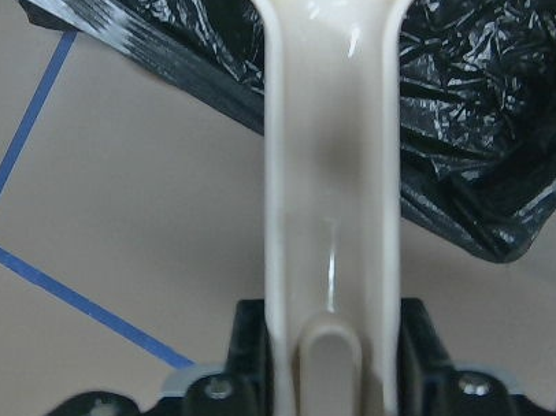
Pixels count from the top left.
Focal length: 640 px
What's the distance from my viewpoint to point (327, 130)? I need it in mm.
147 millimeters

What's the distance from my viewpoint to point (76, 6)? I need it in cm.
33.3 centimeters

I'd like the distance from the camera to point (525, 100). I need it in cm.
37.0 centimeters

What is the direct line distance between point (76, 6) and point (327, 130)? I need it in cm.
23.6 centimeters

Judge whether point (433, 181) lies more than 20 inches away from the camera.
No

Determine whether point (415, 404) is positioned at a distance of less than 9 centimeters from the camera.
No

